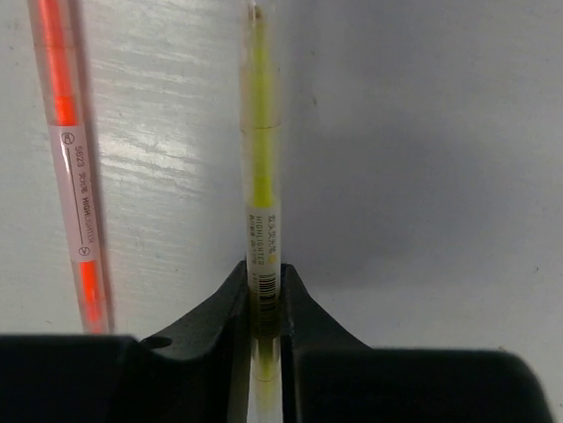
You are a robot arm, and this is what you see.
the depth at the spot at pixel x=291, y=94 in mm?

I'd estimate 122 millimetres.

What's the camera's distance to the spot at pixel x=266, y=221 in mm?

I'd estimate 116 millimetres.

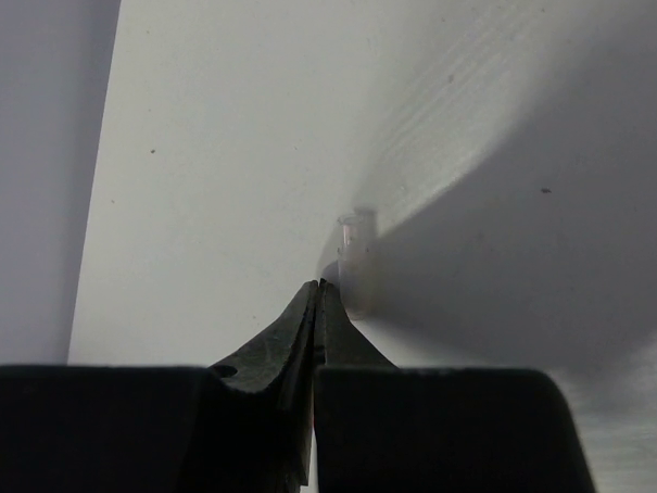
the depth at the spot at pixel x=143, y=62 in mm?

I'd estimate 165 millimetres.

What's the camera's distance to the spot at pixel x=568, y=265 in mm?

I'd estimate 90 millimetres.

